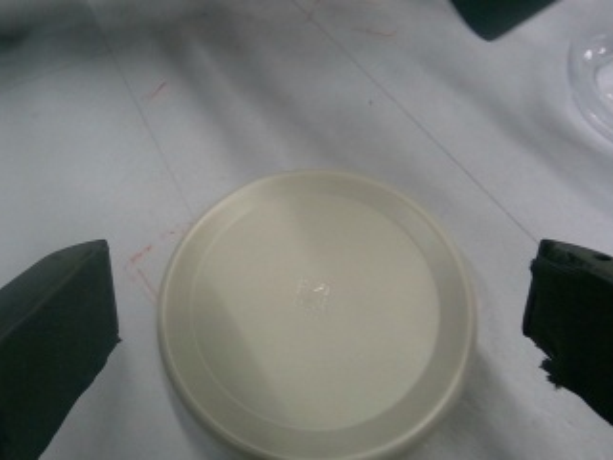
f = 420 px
Compute the depth of the cream lid @ (317,311) in camera coordinates.
=> Somewhere near 0.125 metres.
How far apart are the cream lid @ (317,311) and point (575,342) in real space, point to point?
=> About 0.066 metres.
How far into the scene is point (96,315), counting from the camera?
=> The depth is 0.074 metres.
I need to know: is point (571,250) over 0.1 metres from the camera? Return a boolean.
=> False
how far is point (96,315) from point (165,253) in real life
=> About 0.063 metres, straight-line.
